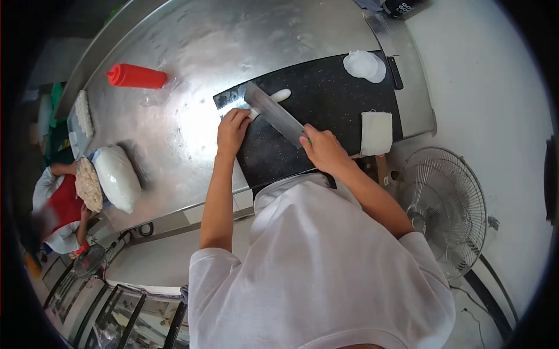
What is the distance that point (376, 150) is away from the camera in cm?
51.8

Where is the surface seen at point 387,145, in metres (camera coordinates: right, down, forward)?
(0.337, -0.112, 0.510)

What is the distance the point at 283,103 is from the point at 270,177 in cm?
22.6

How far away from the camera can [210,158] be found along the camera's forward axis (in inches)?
21.46

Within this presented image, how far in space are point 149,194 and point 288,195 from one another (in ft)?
1.873

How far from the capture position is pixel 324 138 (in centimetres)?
37.2

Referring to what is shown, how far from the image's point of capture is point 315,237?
270 millimetres

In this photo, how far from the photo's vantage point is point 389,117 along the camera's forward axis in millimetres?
477

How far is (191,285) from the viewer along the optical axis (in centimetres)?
24.6

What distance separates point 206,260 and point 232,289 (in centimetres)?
11.6

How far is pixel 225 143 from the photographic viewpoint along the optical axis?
425mm

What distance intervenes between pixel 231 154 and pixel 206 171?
0.186 m

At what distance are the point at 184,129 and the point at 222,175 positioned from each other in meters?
0.243

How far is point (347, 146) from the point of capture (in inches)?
20.42

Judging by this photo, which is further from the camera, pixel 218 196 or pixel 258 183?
pixel 258 183

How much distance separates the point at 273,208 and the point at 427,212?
18.57 inches

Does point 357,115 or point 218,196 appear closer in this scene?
point 218,196

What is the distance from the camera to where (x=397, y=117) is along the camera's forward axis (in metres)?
0.485

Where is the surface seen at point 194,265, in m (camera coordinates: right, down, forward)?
(-0.178, 0.170, 0.287)

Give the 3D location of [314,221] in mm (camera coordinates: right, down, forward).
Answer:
(52, 75, 303)
